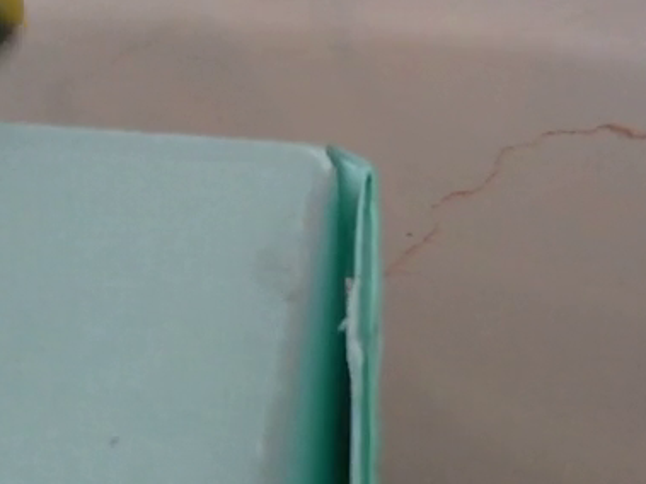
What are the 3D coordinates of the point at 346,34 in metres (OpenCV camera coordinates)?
(0.007, -0.060, 0.199)

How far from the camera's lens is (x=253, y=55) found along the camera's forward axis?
20.8 cm

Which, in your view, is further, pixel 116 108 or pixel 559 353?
pixel 116 108

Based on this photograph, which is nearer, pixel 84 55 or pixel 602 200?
pixel 602 200

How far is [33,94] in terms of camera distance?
0.767 feet

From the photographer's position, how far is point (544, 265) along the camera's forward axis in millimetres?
152

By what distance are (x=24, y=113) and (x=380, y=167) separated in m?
0.13

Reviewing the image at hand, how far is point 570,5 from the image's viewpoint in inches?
7.05

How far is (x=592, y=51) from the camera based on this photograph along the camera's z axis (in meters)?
0.17

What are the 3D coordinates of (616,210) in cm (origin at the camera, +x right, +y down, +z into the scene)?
(6.7, -0.7, 15.2)

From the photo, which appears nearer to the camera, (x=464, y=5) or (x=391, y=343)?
(x=391, y=343)

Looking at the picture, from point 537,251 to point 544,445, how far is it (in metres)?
0.04

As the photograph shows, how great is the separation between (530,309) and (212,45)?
0.13 m

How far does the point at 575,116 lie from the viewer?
16.5 centimetres

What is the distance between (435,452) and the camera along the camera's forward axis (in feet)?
0.47

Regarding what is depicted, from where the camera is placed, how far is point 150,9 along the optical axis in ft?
0.76

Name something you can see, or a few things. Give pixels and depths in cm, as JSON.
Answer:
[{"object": "thin crack", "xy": [624, 133], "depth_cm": 15.9}]

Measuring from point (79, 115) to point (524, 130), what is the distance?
0.14 meters
